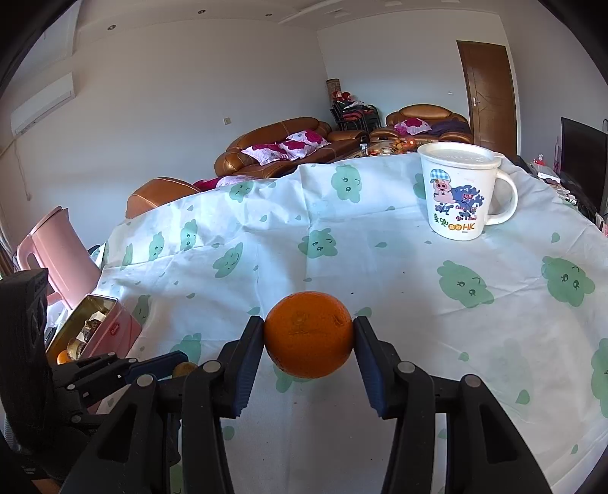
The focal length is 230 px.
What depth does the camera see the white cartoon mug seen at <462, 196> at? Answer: 19.1 cm
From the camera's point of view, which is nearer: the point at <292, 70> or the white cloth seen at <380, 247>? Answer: The white cloth seen at <380, 247>
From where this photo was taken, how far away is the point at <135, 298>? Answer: 27.7 cm
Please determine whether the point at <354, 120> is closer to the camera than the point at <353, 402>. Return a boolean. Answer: False
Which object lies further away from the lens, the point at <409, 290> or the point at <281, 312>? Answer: The point at <409, 290>
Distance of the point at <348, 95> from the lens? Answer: 343.6 cm
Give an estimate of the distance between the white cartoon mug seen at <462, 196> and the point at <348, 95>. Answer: 444.8 cm
